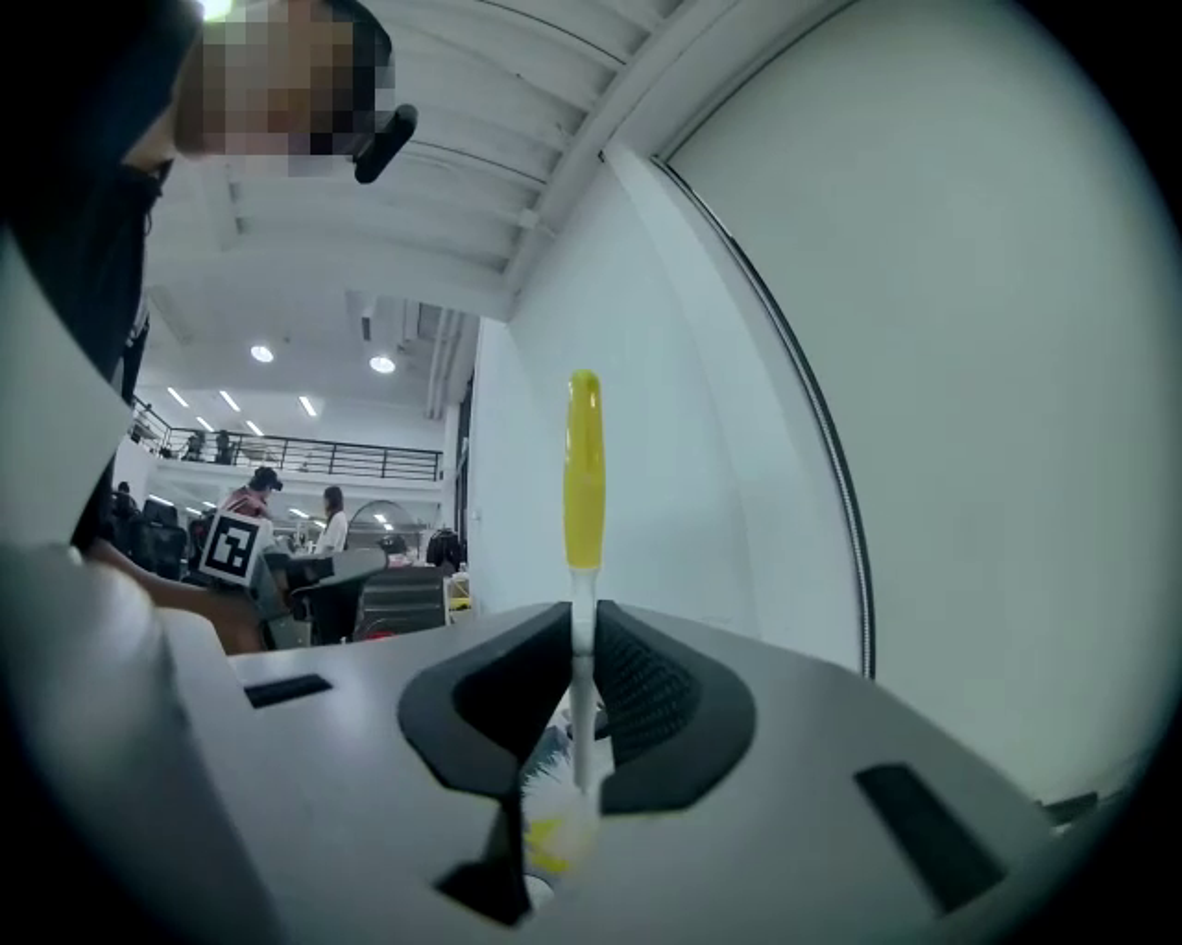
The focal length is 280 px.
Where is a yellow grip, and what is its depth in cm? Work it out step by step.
Position in the image: (584, 484)
Edges: (584, 371), (584, 567)
Size in the image = 567 - 371 = 196 px
Real size ≈ 8.3 cm
Depth = focal length · real size / size in the image = 280 · 8.3 / 196 = 11.9 cm
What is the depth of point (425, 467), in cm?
527.1
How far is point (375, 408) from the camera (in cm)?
489.1
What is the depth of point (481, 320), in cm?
281.2
